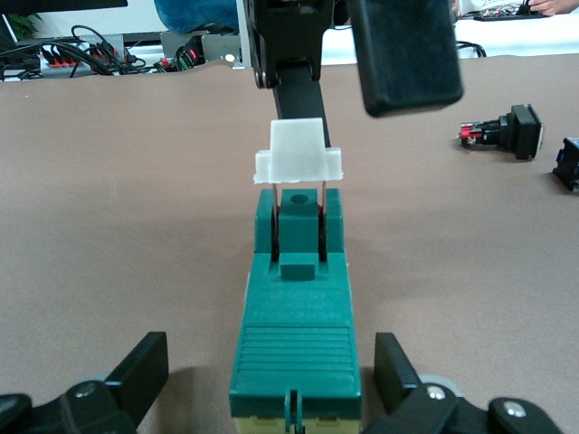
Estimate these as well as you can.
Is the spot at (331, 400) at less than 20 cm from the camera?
yep

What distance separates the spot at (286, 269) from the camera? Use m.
0.149 m

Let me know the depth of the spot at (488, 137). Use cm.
31.6 cm

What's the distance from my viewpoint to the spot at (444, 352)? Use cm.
15.3 cm

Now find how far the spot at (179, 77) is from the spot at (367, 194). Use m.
0.501 m

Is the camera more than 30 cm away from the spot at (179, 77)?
yep

